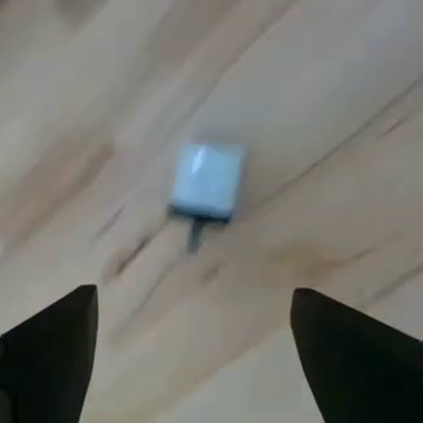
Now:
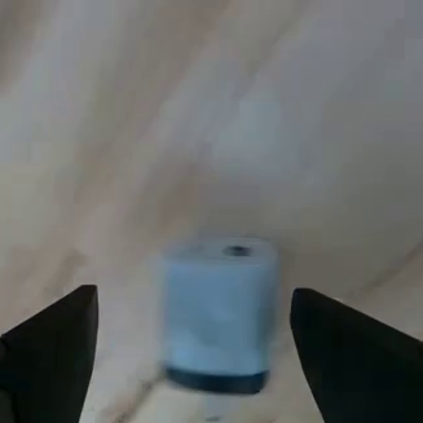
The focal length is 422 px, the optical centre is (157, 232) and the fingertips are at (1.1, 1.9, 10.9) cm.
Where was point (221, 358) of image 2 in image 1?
[209, 199]
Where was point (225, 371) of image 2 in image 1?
[209, 210]
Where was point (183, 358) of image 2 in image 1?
[183, 196]
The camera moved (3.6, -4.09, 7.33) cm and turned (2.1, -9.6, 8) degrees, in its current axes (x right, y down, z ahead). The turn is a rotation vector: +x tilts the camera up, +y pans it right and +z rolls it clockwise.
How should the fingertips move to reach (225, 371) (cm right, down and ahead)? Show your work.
Same point in image 1: (209, 210)
Lens distortion: small
With the camera's turn undone = (209, 210) rotated by (-2.1, 9.6, -8) degrees = (280, 213)
Parallax in y = 213 − 371 = -158 px
Pixels from centre = 213 − 232 = -19 px
Depth = (focal length × move down − pixels from centre × move ahead) / parallax = (422 × (-4.09) − (-19) × 7.33) / (-158) = (-1725.98 − (-139.27)) / (-158) = -1586.71 / (-158) = 10.0 cm
Right of the camera = (x − centre x) × depth / focal length = (225 − 157) × 10.0 / 422 = 1.6 cm
Down from the camera = (y − centre y) × depth / focal length = (371 − 232) × 10.0 / 422 = 3.3 cm
Offset = (right, down, depth) − fingertips = (1.6, 3.3, 10.0) − (1.1, 1.9, 10.9) = (0.5, 1.4, -0.9) cm
Is that point where the fingertips would close? maybe
